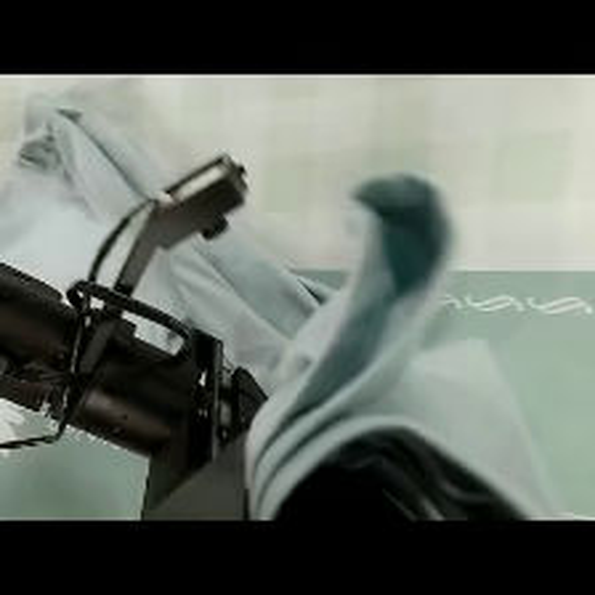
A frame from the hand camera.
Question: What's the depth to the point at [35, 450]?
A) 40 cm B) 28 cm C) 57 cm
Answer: C

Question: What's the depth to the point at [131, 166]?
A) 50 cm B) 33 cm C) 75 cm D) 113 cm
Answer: A

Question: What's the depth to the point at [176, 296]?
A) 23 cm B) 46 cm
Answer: B

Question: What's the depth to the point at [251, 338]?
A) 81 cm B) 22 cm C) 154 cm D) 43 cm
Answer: D

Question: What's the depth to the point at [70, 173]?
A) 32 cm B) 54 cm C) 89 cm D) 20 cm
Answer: B

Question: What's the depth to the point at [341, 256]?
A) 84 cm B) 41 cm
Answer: B

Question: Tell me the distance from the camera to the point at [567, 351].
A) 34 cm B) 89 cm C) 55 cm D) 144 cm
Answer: A

